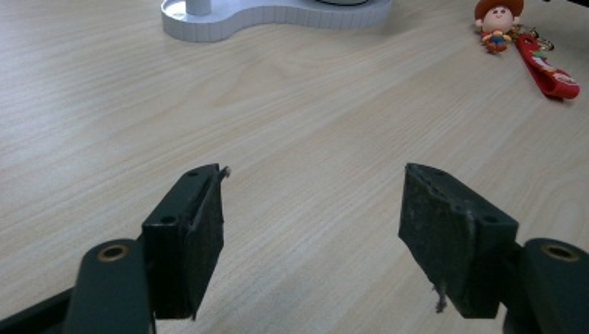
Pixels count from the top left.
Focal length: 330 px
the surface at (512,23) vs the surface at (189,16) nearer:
surface at (189,16)
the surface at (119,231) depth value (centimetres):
14
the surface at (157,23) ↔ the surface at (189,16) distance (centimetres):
3
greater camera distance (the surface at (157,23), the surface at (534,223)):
surface at (157,23)
